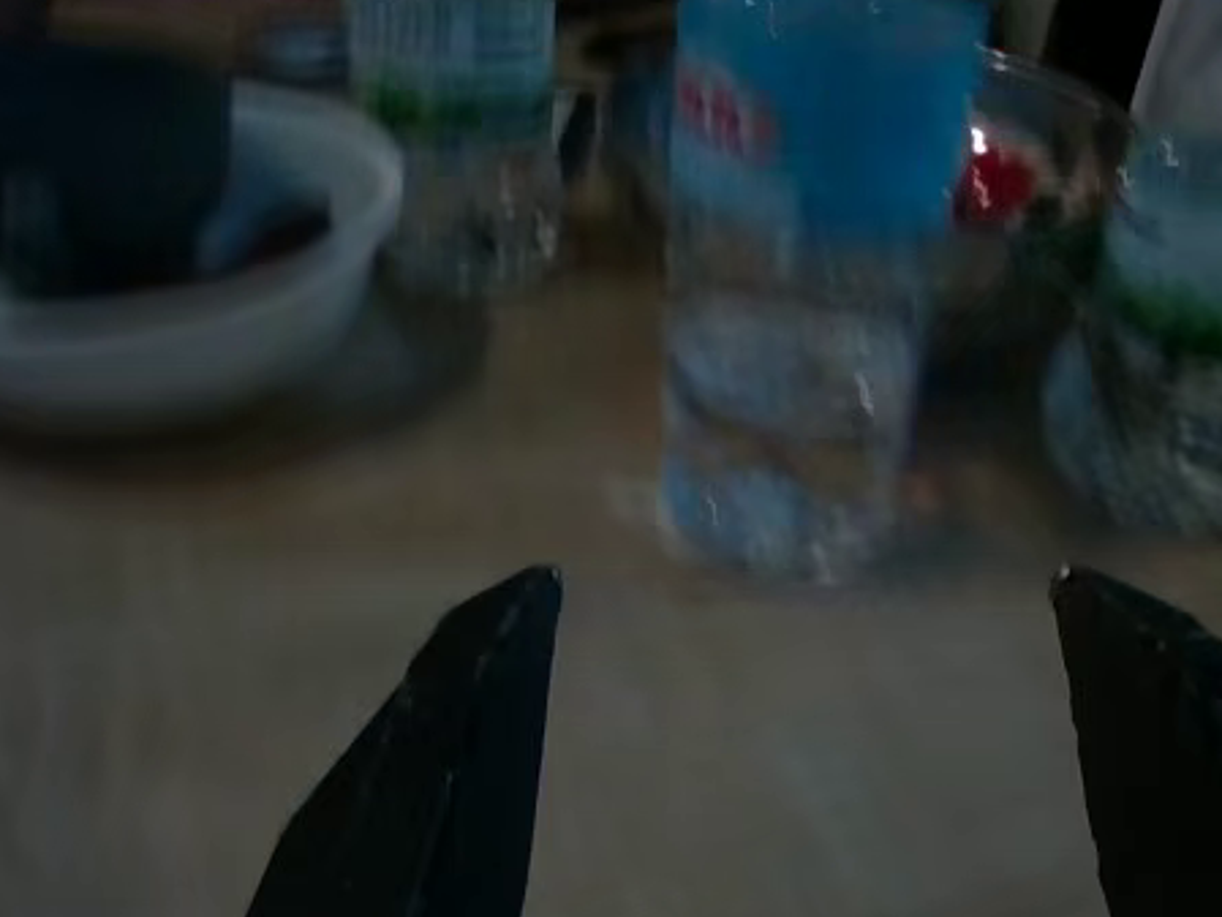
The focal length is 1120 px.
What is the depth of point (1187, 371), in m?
0.287
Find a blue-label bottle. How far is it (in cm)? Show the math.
Position in the image: (812, 238)
Endpoints: (667, 172), (947, 212)
Size in pixels = sqrt((947 - 667)^2 + (212 - 172)^2) = 283 px
Physical size ≈ 6.0 cm
Depth = focal length * physical size / size in pixels = 1120 * 6.0 / 283 = 23.7 cm
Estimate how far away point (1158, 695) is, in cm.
8.6
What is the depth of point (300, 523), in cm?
28.9
